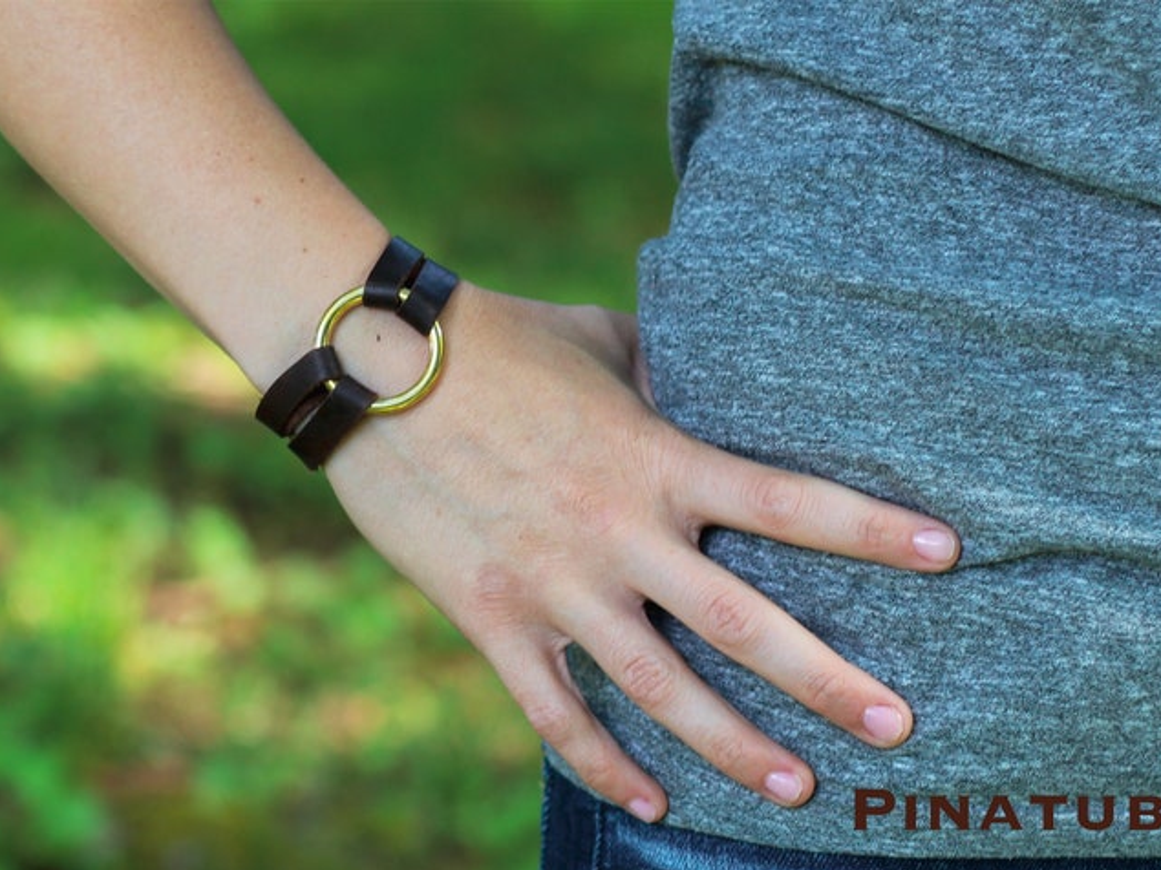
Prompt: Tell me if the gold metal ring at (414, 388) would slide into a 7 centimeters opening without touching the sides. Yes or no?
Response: Yes

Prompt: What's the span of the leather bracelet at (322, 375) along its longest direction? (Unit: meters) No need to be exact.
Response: Approximately 0.06 meters

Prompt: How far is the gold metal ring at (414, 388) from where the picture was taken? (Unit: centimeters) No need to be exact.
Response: Approximately 71 centimeters

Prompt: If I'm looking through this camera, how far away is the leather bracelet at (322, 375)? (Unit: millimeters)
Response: Approximately 708 millimeters

